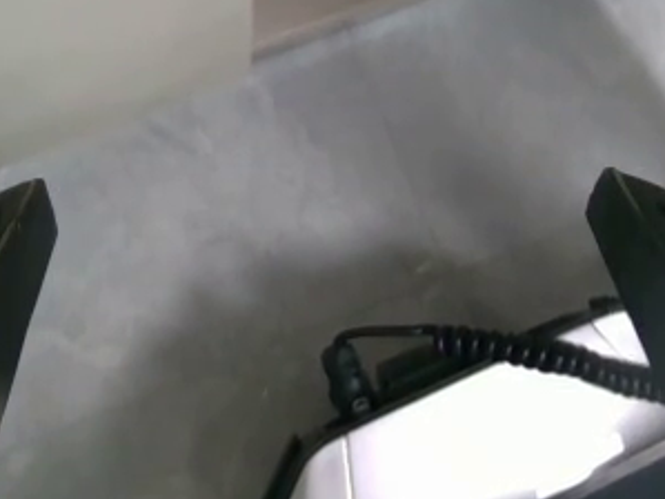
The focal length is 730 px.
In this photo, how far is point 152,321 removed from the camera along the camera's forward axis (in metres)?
0.666

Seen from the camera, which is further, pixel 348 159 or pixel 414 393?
pixel 348 159

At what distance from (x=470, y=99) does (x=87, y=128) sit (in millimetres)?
374

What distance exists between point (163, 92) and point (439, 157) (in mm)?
289

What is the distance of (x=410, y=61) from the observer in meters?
0.718

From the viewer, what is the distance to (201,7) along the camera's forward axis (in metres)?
0.436

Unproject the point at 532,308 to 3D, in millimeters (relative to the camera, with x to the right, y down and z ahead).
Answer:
(191, 56, 710)

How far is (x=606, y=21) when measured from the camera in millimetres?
742

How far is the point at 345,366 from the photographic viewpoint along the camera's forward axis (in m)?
0.486

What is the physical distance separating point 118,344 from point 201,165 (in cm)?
18.5

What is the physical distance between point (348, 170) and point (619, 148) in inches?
10.65

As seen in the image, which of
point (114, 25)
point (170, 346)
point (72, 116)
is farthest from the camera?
point (170, 346)

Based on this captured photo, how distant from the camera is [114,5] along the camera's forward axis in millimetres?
385

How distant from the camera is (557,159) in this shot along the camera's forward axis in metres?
0.724

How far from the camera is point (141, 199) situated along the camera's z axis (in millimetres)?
675

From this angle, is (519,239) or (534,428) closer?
(534,428)

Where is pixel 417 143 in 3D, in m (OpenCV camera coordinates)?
(0.082, -0.104, 0.711)

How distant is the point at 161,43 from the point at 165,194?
0.787 feet

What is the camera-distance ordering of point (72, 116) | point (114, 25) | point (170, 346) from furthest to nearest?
point (170, 346), point (72, 116), point (114, 25)

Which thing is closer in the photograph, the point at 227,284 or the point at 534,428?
the point at 534,428

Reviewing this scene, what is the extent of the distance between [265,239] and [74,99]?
9.94 inches

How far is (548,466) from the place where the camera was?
46.5cm

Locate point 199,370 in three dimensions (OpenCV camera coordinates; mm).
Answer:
(-124, 112, 667)
